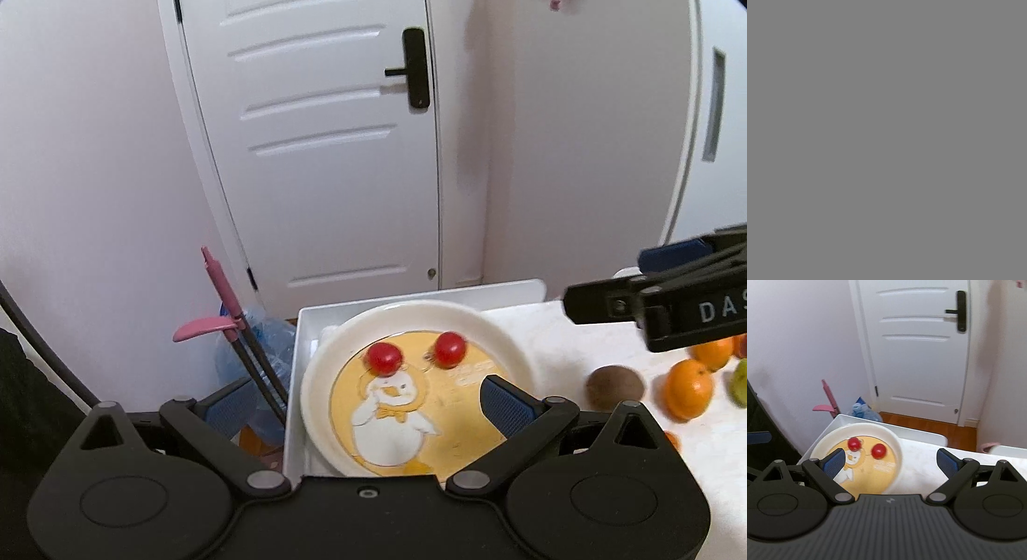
Pixel (843, 374): how much farther than pixel (962, 319) in cm? No need to be exact.
Answer: 32 centimetres.
Could you estimate how far pixel (950, 375) is from the camera in cm? No need to be exact.
Answer: 108 centimetres.
I need the actual distance from pixel (843, 374) to pixel (889, 307), not the on-screen one. I need it in cm. No need to be exact.
Answer: 58 centimetres.
Estimate the distance from the camera to pixel (850, 524). I need it in cm. No need to be exact.
Answer: 4 centimetres.
What's the camera depth reading for pixel (889, 307) in cm? No need to be exact.
Answer: 90 centimetres.
Find the distance between pixel (918, 360) and the camera. I need it in cm. No need to be exact.
Answer: 110 centimetres.
Please report the distance between the lens and pixel (864, 511). I need it in cm. No need to be exact.
Answer: 5 centimetres.
